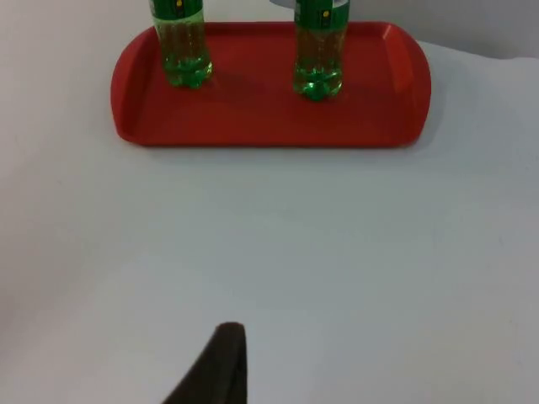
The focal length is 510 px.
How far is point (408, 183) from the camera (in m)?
0.548
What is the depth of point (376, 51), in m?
0.708
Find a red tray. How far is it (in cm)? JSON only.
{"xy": [248, 105], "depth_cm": 63.7}
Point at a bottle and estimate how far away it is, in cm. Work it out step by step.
Location: (321, 20)
Endpoints: (297, 49), (342, 50)
Size in the image = sqrt((342 - 297)^2 + (50 - 49)^2) = 45 px
Actual size ≈ 5.2 cm
Distance from the camera = focal length * actual size / size in the image = 510 * 5.2 / 45 = 58.9 cm
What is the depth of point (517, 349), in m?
0.422
